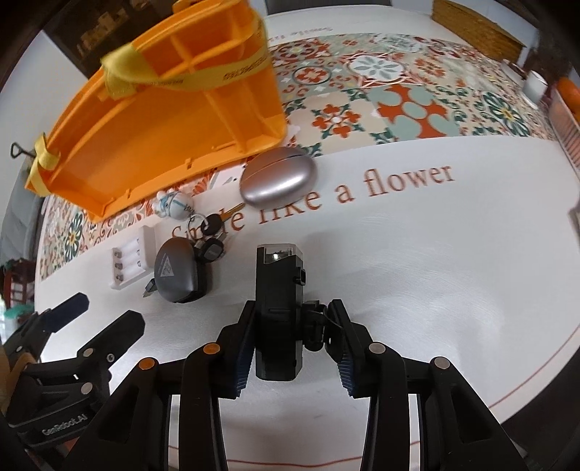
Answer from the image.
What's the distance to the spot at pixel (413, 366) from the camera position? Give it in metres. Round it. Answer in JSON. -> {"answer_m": 0.07}
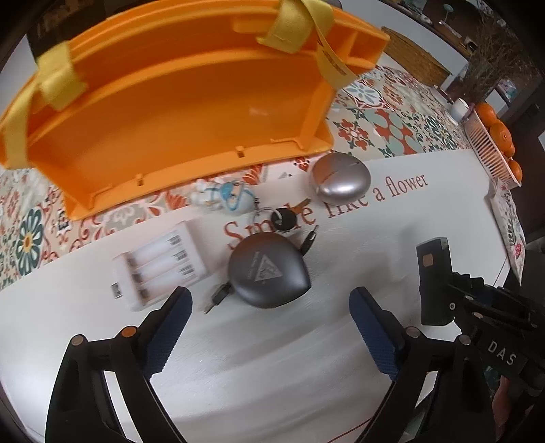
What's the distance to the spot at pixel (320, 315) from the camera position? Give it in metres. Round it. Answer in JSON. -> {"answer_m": 0.16}
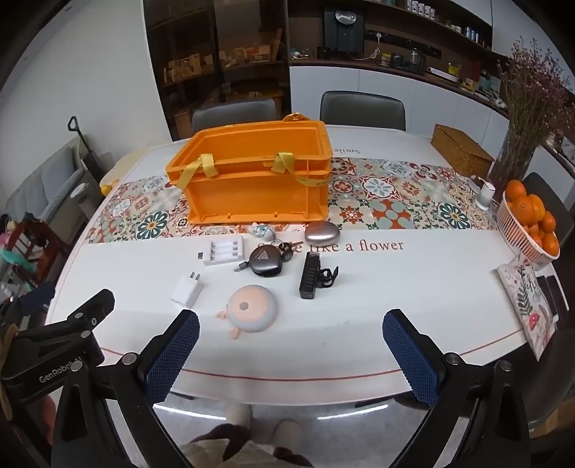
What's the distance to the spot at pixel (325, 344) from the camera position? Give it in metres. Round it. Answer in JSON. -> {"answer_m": 0.29}
